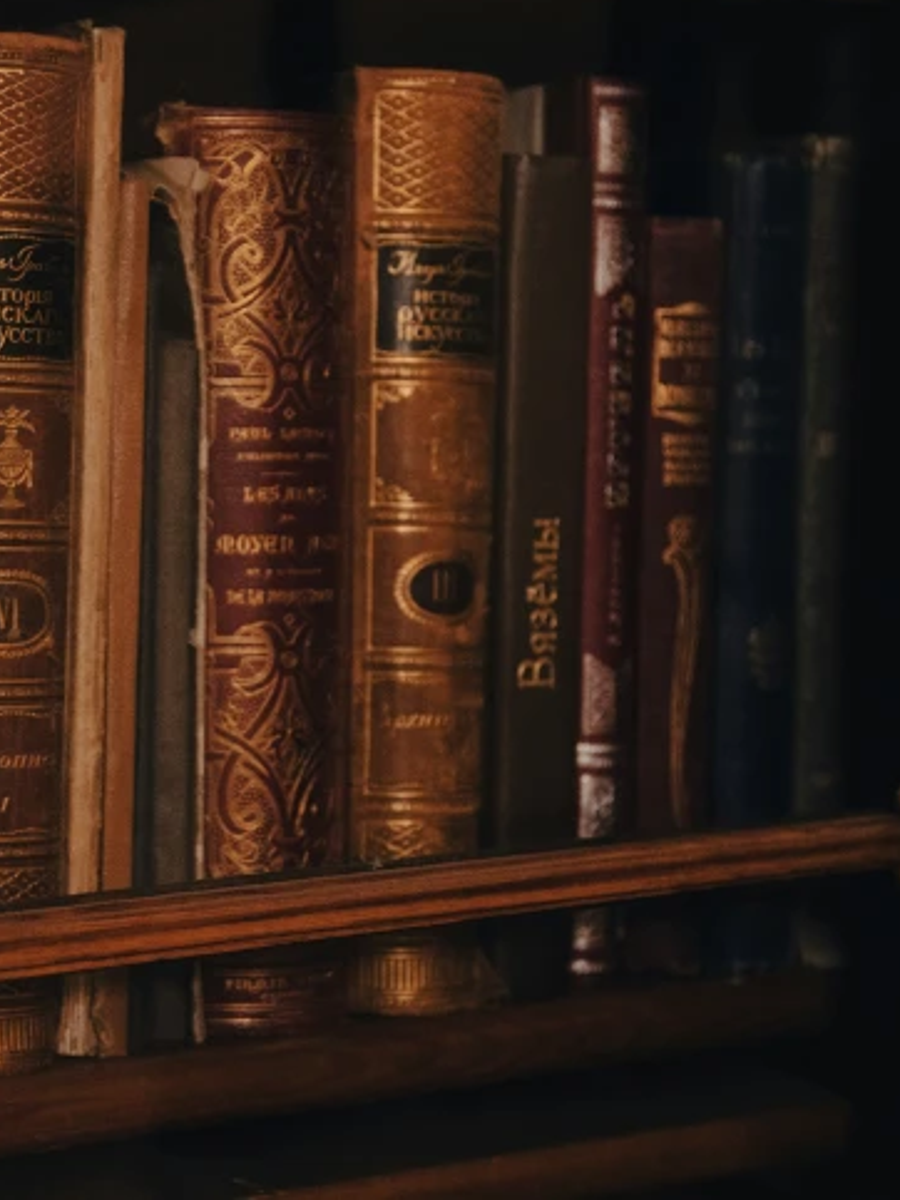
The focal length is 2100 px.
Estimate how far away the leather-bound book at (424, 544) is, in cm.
86.4
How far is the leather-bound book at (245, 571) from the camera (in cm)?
84.2
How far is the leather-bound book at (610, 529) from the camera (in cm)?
91.7
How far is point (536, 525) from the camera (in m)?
0.90
